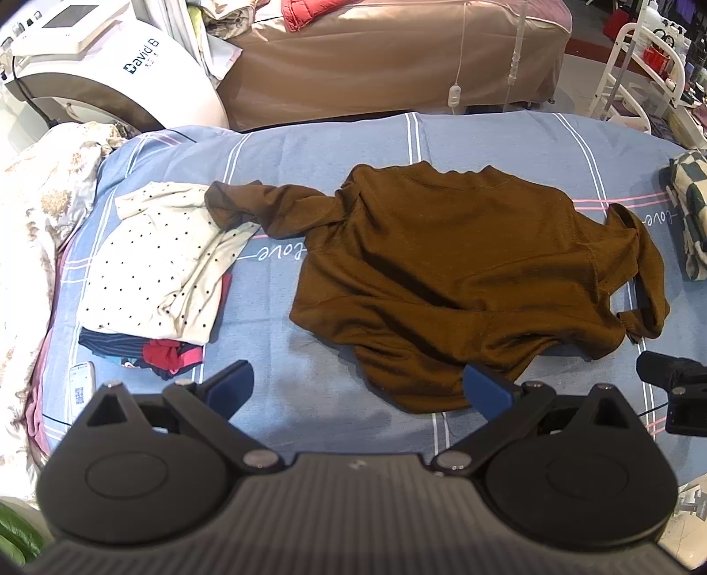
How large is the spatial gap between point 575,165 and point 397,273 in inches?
14.99

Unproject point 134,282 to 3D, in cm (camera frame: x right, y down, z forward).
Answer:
(-32.3, -0.7, 38.9)

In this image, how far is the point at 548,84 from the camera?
43.75 inches

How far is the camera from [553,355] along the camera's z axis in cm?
35.9

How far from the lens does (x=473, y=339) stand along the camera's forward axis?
0.36m

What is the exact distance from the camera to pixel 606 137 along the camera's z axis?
0.45 metres

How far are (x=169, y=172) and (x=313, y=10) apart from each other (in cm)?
74.6

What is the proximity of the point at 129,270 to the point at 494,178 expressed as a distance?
1.838ft

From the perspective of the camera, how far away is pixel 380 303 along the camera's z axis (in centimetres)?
38.9

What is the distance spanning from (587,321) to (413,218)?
269 mm

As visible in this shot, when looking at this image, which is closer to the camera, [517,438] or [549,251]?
[517,438]

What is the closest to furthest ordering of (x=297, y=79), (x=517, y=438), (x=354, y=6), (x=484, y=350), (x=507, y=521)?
(x=507, y=521), (x=517, y=438), (x=484, y=350), (x=354, y=6), (x=297, y=79)

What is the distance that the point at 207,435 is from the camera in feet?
0.22

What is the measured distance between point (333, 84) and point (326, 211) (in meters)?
0.91

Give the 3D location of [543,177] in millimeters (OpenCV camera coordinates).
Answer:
(297, -178, 451)

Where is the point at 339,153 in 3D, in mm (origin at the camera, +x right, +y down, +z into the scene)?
(-33, -219, 504)

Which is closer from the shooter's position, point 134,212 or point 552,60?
point 134,212

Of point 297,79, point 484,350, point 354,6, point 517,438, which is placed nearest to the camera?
point 517,438

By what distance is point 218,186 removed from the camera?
1.327ft

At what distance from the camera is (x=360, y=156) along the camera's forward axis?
19.54 inches

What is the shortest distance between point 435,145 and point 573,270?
290mm

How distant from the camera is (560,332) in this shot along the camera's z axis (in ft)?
1.06

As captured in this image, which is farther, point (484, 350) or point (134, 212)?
point (134, 212)
